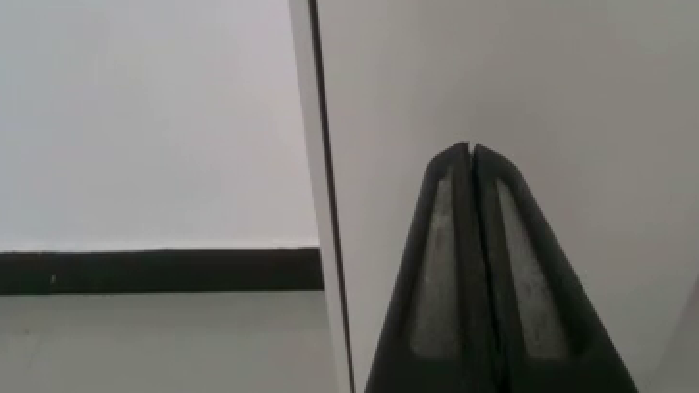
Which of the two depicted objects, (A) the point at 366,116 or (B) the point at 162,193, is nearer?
(A) the point at 366,116

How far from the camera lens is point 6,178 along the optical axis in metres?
0.667

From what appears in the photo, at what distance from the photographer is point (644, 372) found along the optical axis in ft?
1.432

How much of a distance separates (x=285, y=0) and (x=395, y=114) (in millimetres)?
271

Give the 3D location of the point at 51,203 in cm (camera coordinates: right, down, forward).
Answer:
(-30.4, 0.7, 68.3)

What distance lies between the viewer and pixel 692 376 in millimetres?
489

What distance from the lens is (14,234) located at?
71.2 centimetres

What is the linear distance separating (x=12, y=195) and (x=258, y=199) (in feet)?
0.817

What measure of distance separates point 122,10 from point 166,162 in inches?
6.15

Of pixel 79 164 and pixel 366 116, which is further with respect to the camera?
pixel 79 164

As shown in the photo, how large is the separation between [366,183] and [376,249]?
4.7cm

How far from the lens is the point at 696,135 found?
301mm

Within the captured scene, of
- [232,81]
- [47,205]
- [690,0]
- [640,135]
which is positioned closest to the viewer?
[690,0]

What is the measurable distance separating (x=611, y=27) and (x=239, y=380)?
20.65 inches

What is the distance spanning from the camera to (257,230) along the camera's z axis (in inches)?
27.22

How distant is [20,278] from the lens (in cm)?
74.4

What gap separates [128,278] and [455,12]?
1.904 ft

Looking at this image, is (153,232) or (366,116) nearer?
(366,116)

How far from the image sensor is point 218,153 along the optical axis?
0.632 m

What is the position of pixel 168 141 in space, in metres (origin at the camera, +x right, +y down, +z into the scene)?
(-0.172, -0.053, 0.627)

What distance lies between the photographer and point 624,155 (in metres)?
0.310

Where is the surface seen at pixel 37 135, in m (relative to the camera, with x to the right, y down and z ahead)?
(-0.294, -0.058, 0.632)

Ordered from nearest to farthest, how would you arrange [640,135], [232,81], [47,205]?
[640,135] < [232,81] < [47,205]
